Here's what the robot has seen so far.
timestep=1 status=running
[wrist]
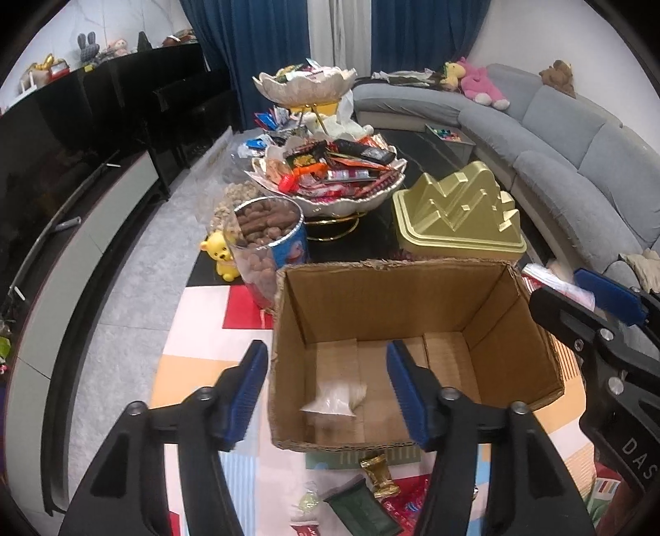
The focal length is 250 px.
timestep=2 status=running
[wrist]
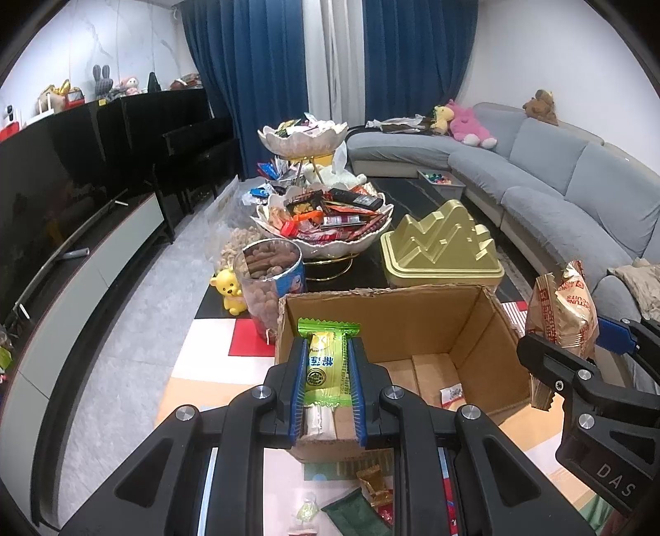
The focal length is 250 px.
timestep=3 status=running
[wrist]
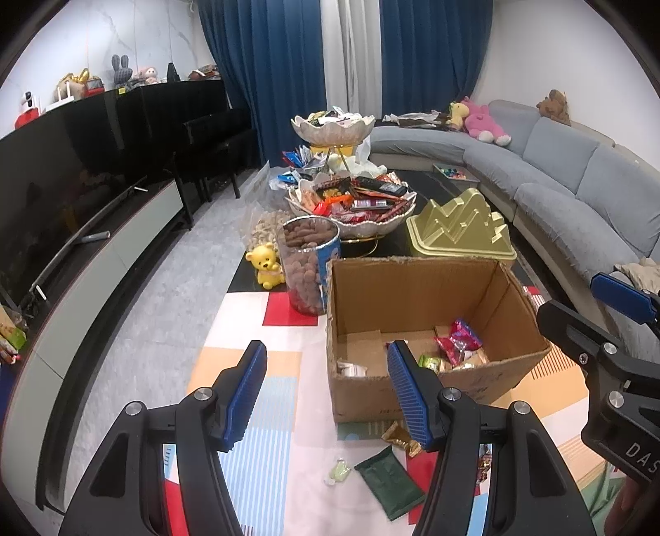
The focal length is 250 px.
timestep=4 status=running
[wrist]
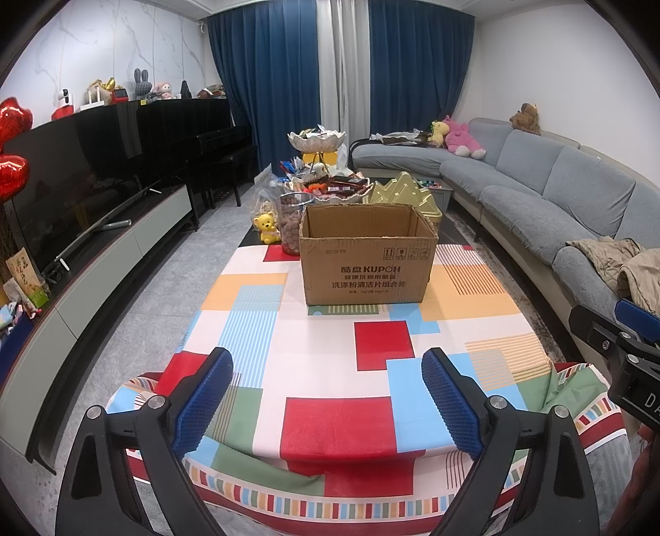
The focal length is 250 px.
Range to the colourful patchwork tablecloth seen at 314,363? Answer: Approximately 38.9 centimetres.
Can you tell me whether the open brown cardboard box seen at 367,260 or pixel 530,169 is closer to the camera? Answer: The open brown cardboard box seen at 367,260.
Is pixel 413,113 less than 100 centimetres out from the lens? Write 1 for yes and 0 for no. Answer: 0
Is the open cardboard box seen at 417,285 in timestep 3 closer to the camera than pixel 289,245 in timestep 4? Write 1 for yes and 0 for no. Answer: 1
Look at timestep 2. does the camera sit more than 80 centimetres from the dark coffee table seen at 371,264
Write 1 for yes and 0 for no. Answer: 0
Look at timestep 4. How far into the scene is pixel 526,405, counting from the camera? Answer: Approximately 27.5 centimetres.
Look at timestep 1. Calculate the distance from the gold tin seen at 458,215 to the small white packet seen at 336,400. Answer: Approximately 27.5 centimetres.
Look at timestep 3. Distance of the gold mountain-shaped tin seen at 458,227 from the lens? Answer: Approximately 37.4 centimetres.
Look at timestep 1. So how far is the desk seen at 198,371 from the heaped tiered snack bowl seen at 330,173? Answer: Approximately 35.9 centimetres.
